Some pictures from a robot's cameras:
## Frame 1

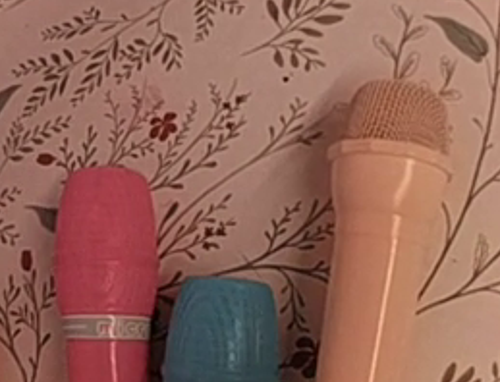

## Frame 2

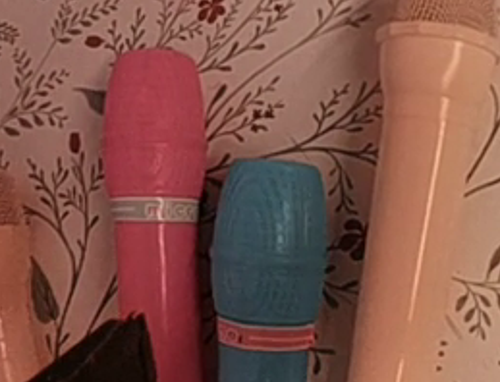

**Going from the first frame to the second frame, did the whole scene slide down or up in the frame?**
up

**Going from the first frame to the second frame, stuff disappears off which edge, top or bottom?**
top

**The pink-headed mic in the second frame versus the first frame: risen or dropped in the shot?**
risen

